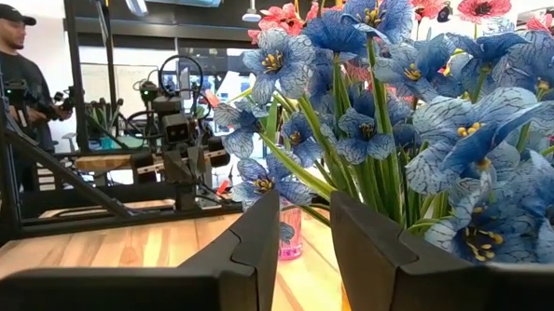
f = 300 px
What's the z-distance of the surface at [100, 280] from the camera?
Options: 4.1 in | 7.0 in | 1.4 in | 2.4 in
1.4 in
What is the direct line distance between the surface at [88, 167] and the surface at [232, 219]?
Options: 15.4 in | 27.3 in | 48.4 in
48.4 in
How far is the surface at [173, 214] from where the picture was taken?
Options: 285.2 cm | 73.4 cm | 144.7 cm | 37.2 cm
73.4 cm
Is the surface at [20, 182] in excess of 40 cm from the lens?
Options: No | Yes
Yes
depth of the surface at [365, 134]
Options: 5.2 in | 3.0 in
5.2 in
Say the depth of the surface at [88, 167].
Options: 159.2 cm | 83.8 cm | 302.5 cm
159.2 cm
